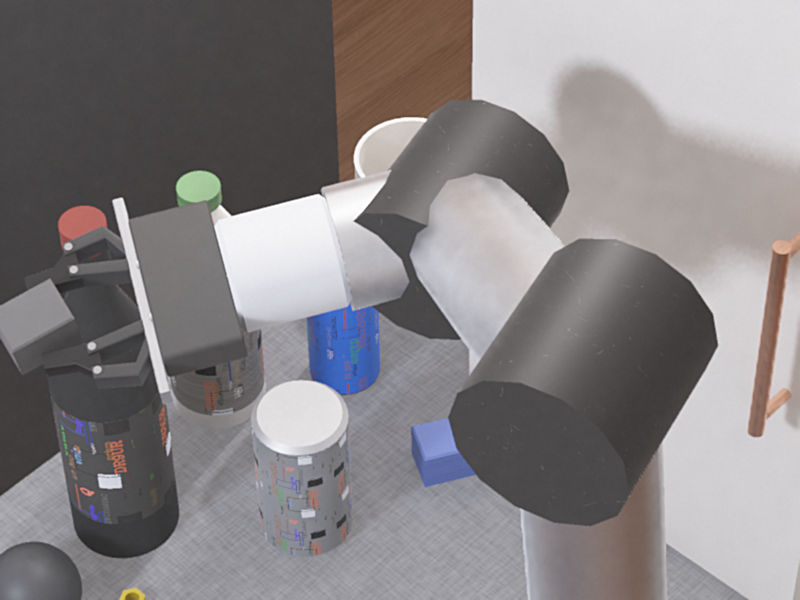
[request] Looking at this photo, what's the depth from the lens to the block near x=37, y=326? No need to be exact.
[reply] 1.4 meters.
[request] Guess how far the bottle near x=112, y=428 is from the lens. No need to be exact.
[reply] 1.7 meters.
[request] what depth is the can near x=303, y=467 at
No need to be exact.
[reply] 1.7 meters.
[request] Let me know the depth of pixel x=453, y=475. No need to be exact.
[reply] 1.8 meters.
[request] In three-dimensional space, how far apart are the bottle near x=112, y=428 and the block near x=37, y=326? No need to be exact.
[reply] 0.3 meters.
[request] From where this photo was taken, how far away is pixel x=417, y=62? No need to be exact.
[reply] 3.4 meters.
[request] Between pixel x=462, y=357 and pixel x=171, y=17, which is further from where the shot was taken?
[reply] Pixel x=171, y=17.
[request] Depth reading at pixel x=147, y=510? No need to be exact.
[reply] 1.8 meters.
